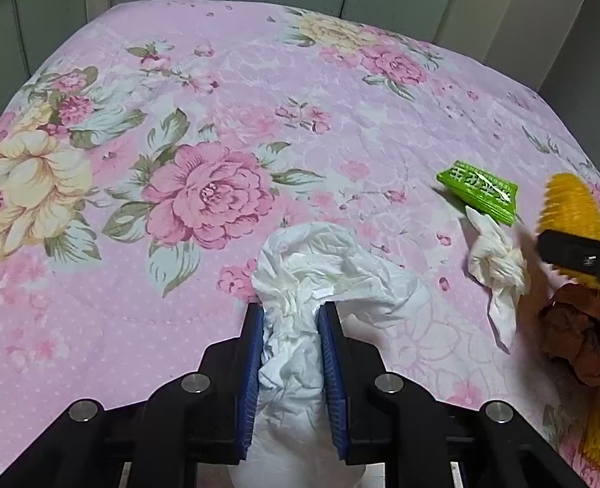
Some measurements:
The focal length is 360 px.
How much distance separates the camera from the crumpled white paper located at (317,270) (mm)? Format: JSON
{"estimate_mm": 127}
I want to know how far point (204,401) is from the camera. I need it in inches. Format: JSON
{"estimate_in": 2.7}
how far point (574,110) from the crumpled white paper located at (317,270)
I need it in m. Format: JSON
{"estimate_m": 2.604}
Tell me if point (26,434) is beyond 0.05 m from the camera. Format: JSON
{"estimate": true}
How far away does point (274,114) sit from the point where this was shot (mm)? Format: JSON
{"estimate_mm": 258}
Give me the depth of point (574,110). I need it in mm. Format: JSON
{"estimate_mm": 1779}
